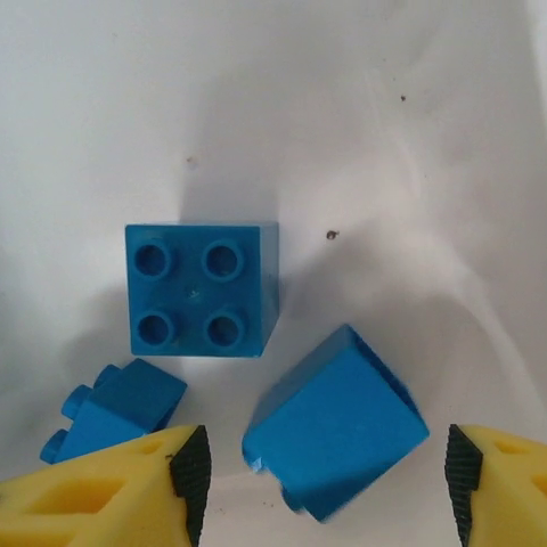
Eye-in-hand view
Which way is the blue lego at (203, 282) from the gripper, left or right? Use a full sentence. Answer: The lateral correction needed for the blue lego at (203, 282) is to the left.
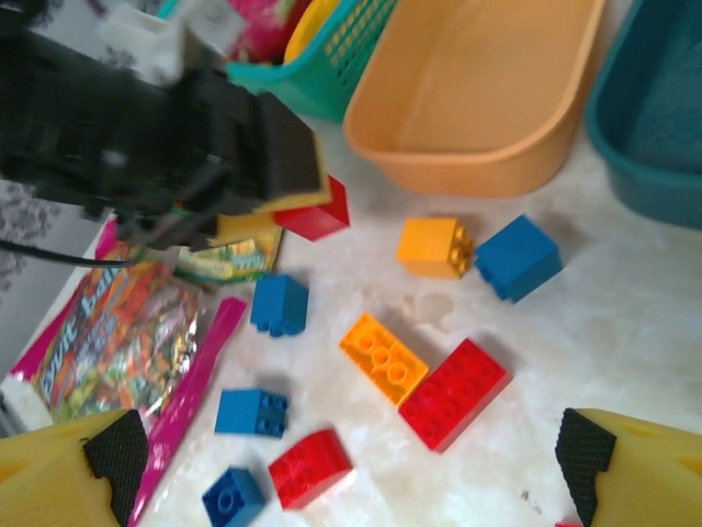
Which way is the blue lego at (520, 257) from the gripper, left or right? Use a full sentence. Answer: The lateral correction needed for the blue lego at (520, 257) is to the right.
